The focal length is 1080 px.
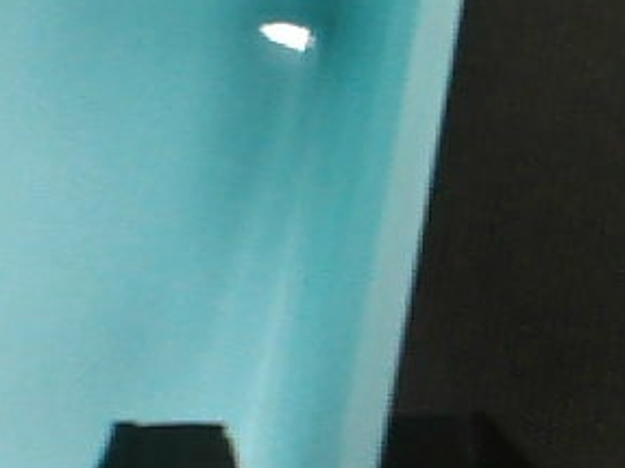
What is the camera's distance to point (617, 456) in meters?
0.23

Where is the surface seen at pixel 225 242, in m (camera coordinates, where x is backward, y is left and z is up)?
(-0.193, 0.016, -0.002)

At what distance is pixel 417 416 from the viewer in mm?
106

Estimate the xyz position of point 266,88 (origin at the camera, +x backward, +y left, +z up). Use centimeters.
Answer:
(-19.5, 0.8, 2.7)

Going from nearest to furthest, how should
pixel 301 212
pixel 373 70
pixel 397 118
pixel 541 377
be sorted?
pixel 397 118
pixel 373 70
pixel 301 212
pixel 541 377

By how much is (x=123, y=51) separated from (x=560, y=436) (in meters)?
0.12

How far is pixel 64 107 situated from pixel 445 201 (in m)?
0.08

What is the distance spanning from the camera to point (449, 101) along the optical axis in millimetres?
213

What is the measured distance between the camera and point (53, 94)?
19.1cm

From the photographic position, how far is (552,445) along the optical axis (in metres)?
0.23

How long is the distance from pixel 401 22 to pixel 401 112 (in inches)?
0.64

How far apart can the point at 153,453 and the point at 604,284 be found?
150 mm

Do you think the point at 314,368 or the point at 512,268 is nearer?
the point at 314,368

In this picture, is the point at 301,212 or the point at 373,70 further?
the point at 301,212

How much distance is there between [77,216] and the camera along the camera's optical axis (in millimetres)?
192

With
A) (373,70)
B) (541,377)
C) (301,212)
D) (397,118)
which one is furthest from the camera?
(541,377)

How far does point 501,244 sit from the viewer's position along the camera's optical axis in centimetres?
22.0

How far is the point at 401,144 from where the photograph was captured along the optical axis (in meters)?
0.11

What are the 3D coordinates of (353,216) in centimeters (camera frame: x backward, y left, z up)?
(-13.7, -0.5, 0.2)

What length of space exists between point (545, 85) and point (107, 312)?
10.0 cm

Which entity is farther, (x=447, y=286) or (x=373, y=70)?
(x=447, y=286)

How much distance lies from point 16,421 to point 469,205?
96 mm

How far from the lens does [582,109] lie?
0.737ft
